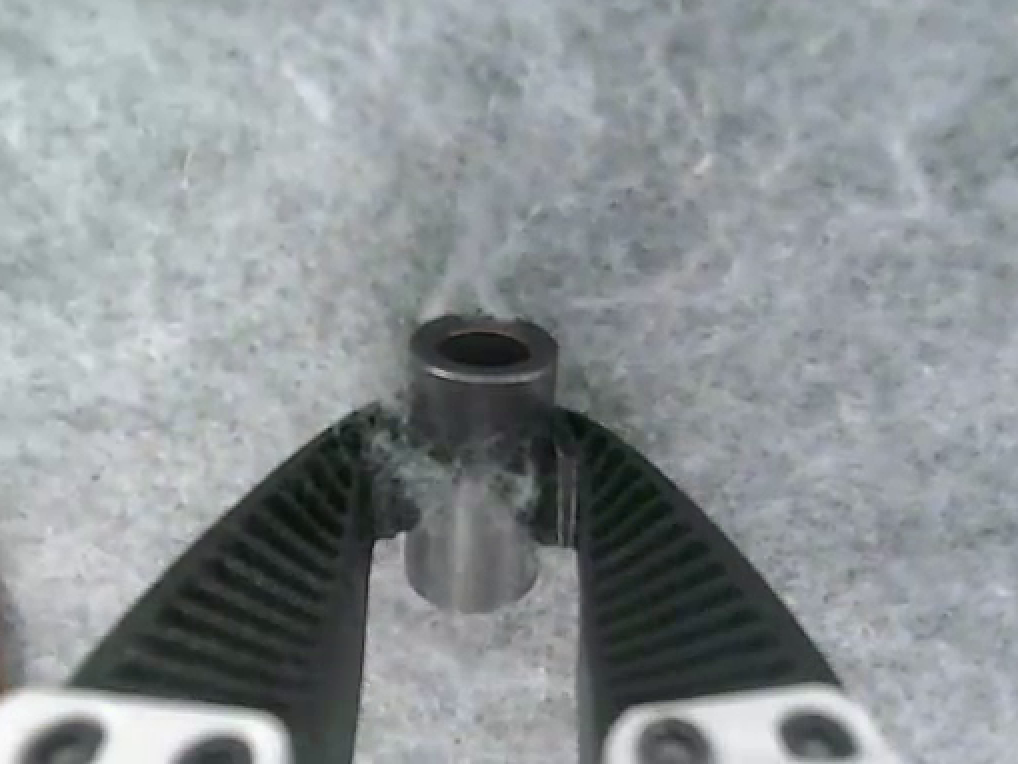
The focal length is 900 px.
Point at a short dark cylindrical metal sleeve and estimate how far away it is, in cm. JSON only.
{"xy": [483, 375], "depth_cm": 10.2}
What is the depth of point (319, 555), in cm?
9.5
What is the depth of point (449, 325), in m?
0.112
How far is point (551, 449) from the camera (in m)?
0.109
